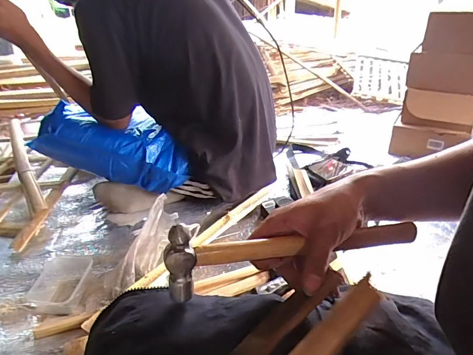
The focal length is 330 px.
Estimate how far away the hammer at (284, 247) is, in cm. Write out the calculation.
Edges: (168, 289), (414, 223)
Real size across the view ≈ 25.9 cm
Size in the image = √((414 − 168)² + (289 − 223)²) = 255 px
Depth = focal length × real size ÷ size in the image = 330 × 25.9 ÷ 255 = 33.5 cm
